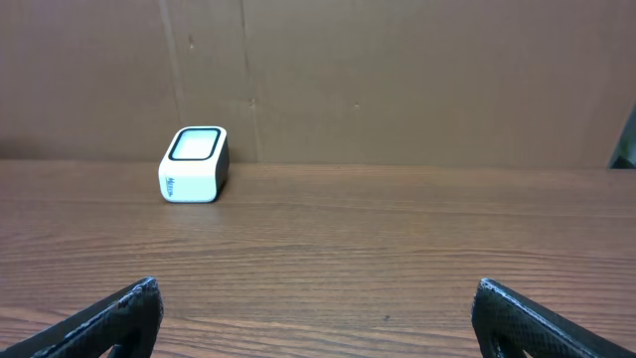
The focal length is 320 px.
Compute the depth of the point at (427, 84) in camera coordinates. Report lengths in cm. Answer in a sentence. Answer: The depth is 56.4 cm.
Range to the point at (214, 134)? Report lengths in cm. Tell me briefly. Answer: Roughly 55.0 cm.
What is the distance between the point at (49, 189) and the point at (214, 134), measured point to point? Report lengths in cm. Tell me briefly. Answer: Somewhere around 31.4 cm.
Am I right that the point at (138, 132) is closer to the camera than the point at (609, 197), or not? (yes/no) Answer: No
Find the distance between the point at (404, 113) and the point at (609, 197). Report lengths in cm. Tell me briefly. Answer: Straight line: 34.2 cm.
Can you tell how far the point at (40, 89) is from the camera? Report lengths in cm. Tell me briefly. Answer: 64.1 cm or so.
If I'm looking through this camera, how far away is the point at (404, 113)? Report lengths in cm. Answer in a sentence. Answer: That's 59.0 cm.
